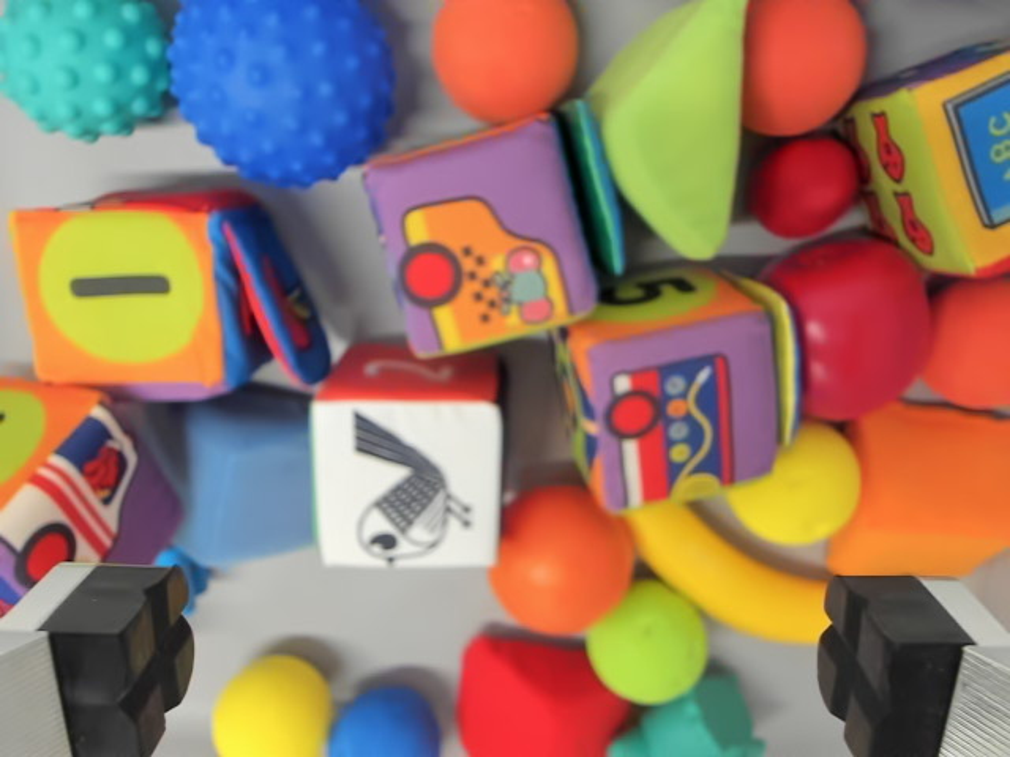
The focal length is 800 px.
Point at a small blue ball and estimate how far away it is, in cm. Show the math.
Pixel: (384, 726)
Endpoints: (336, 720), (436, 720)
Size in pixels = 436 − 336 = 100 px
Physical size ≈ 5.3 cm
Distance from the camera = focal length × physical size / size in pixels = 800 × 5.3 / 100 = 42.4 cm
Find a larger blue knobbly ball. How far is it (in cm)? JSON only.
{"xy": [281, 82], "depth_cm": 28.7}
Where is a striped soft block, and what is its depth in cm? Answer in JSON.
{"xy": [59, 489], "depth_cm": 29.1}
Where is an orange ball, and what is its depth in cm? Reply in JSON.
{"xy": [505, 55], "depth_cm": 30.6}
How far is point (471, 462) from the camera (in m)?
0.335
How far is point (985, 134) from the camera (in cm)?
31.7
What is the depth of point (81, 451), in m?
0.300
